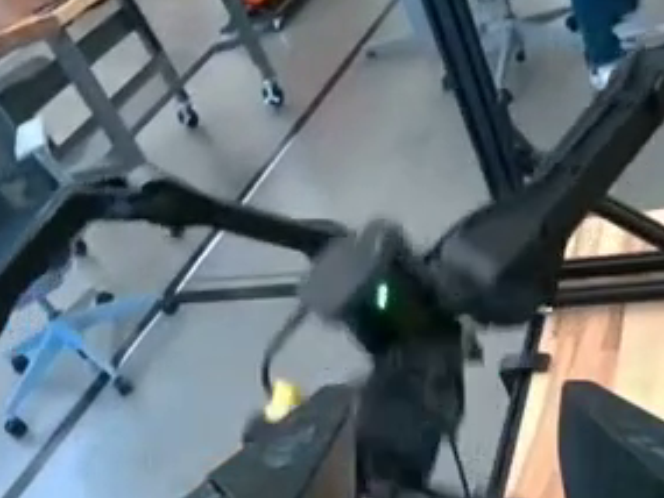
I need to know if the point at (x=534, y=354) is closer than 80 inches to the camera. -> Yes.
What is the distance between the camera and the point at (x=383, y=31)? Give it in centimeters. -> Maybe 465.5 centimeters.
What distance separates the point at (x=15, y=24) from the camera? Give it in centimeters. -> Approximately 305.0 centimeters.
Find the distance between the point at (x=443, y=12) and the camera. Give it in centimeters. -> I'd say 78.8 centimeters.
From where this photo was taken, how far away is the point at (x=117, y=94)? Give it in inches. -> Somewhere near 158.4 inches.
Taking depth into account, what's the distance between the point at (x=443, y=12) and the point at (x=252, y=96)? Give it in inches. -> I'd say 153.1 inches.
